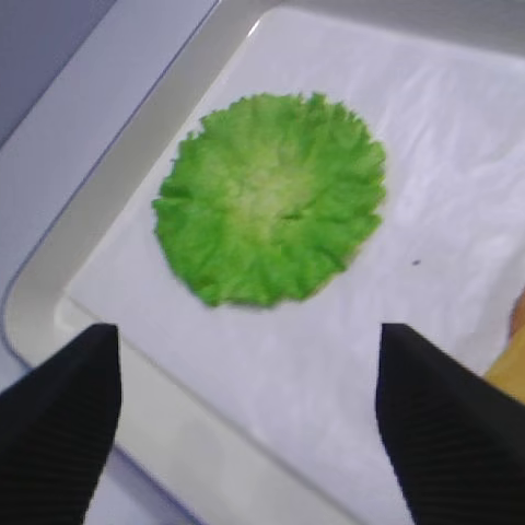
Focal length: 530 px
The planar move that aligns the end effector with the tray at (230,478) is 7 mm to the left and 90 mm down.
The approach depth from the fingertips to the tray at (230,478) is about 55 mm.
